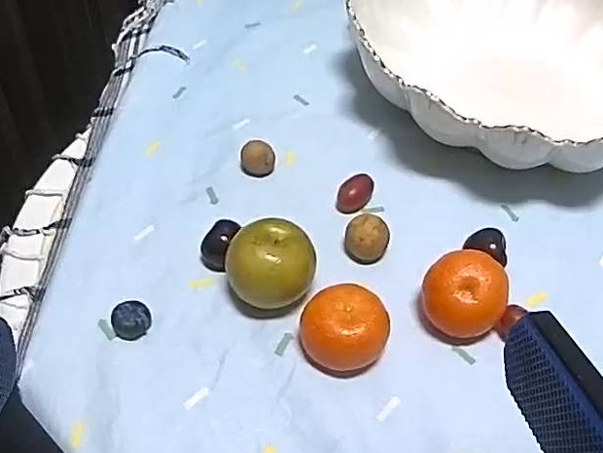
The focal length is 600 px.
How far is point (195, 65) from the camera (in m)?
0.490
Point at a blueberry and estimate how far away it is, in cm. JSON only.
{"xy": [131, 319], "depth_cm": 30.5}
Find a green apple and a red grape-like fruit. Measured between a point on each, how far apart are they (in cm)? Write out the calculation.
Green apple: pixel (270, 265), depth ~ 29.7 cm
Red grape-like fruit: pixel (353, 192), depth ~ 36.7 cm
Difference in the image plane ~ 6.1 cm
Depth difference = 36.7 - 29.7 = 7.0 cm
Straight-line distance = sqrt(difference in the image plane**2 + depth difference**2) = sqrt(6.1**2 + 7.0**2) = 9.3 cm
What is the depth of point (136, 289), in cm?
33.2
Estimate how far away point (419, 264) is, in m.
0.336
